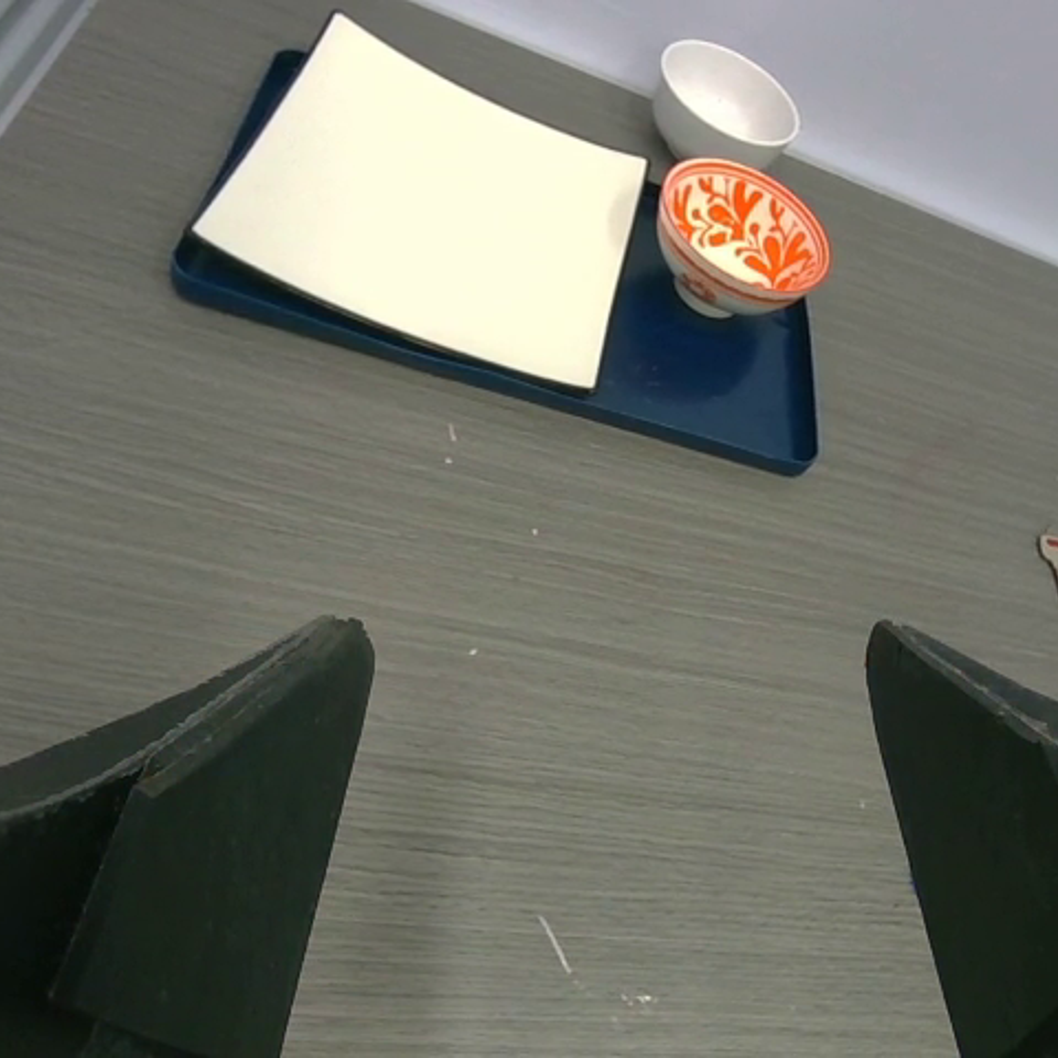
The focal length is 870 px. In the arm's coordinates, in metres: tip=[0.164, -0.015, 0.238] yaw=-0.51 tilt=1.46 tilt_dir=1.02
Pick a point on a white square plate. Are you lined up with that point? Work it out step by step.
White square plate: at (393, 197)
Spot straight below the gripper: (401, 884)
Gap right in the picture: about -0.056 m
Gap up in the picture: about 0.349 m
Picture right, in the arm's axes = (cos(yaw), sin(yaw)) = (cos(-0.51), sin(-0.51)) = (0.873, -0.488)
Picture up, in the arm's axes = (-sin(yaw), cos(yaw)) = (0.488, 0.873)
Move = gap right * picture right + gap up * picture up = -0.056 * (0.873, -0.488) + 0.349 * (0.488, 0.873) = (0.121, 0.332) m
Goal = tip + move = (0.164, -0.015) + (0.121, 0.332) = (0.285, 0.317) m
Distance to move = sqrt(0.121^2 + 0.332^2) = 0.353 m
Lined up (within 0.02 m)? 0.353 >= 0.02, so no
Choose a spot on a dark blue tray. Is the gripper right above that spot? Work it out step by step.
Dark blue tray: at (726, 386)
Spot straight below the gripper: (401, 884)
Gap right in the picture: about 0.154 m
Gap up in the picture: about 0.295 m
Picture right, in the arm's axes = (cos(yaw), sin(yaw)) = (cos(-0.51), sin(-0.51)) = (0.873, -0.488)
Picture up, in the arm's axes = (-sin(yaw), cos(yaw)) = (0.488, 0.873)
Move = gap right * picture right + gap up * picture up = 0.154 * (0.873, -0.488) + 0.295 * (0.488, 0.873) = (0.278, 0.182) m
Goal = tip + move = (0.164, -0.015) + (0.278, 0.182) = (0.442, 0.167) m
Distance to move = sqrt(0.278^2 + 0.182^2) = 0.332 m
Lined up (within 0.02 m)? 0.332 >= 0.02, so no
